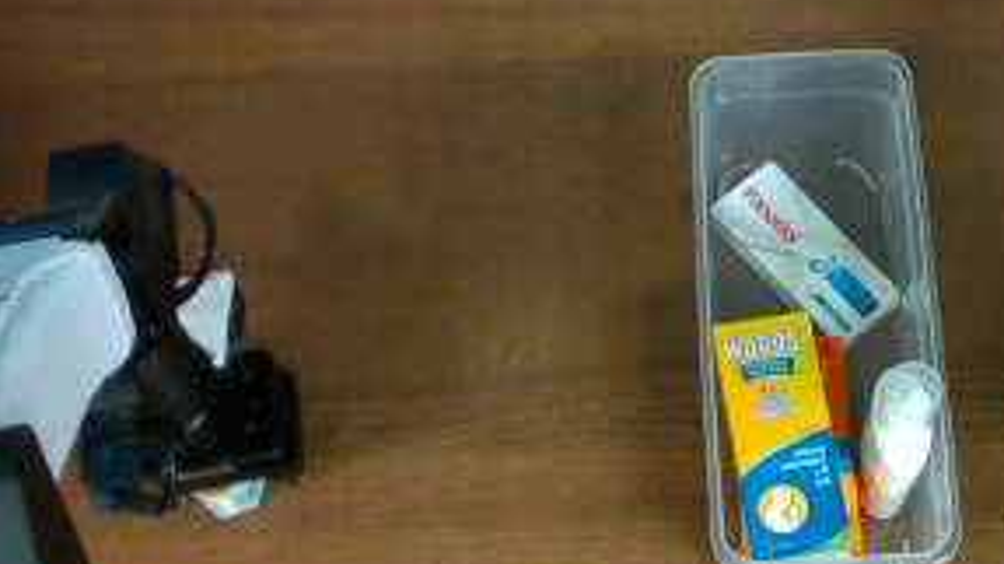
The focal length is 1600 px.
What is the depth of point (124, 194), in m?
0.772
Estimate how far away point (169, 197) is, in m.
0.814
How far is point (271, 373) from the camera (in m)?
0.860
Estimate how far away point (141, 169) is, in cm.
80.1
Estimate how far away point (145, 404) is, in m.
0.773
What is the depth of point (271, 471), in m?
0.856
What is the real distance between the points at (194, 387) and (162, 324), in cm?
7.1
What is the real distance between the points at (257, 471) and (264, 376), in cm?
5.1
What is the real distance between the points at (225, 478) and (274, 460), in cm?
2.9
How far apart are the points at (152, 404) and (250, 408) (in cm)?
8.0
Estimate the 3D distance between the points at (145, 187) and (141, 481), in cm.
15.5
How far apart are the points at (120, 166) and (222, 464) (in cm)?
16.4
